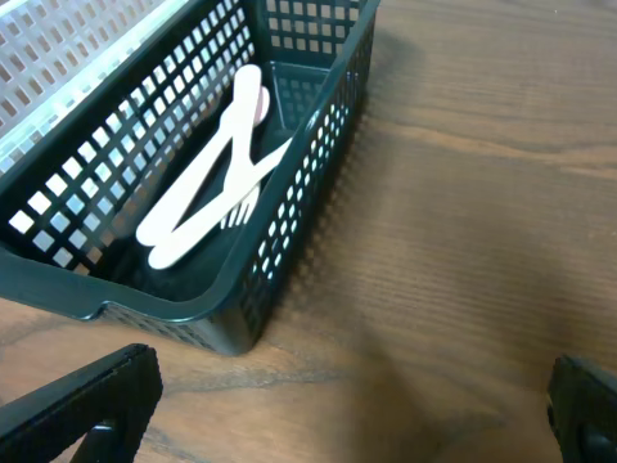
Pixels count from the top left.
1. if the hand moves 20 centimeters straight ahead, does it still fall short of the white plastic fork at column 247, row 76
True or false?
True
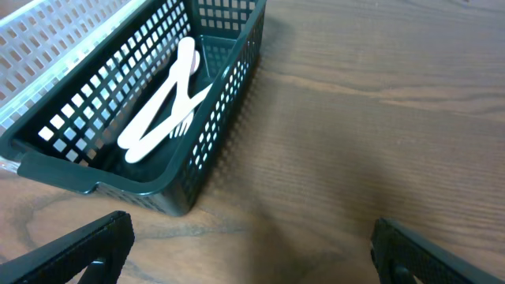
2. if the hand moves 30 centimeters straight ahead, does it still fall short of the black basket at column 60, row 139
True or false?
False
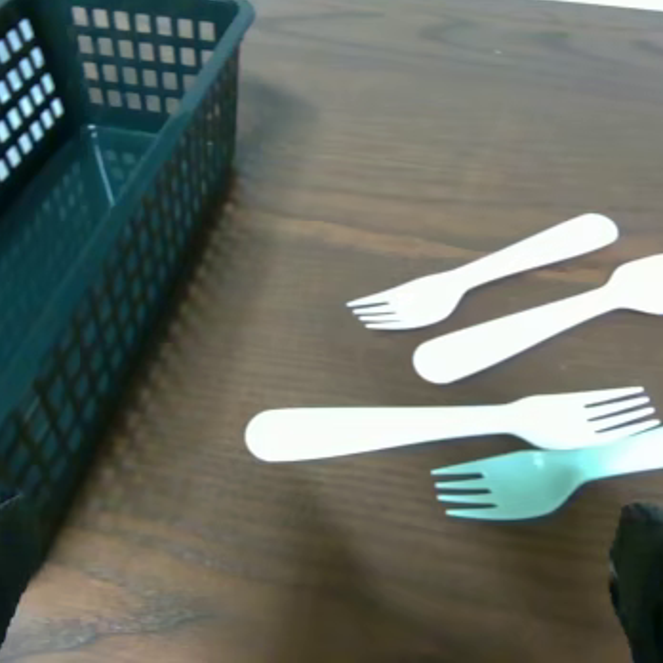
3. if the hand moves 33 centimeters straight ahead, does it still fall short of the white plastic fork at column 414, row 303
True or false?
False
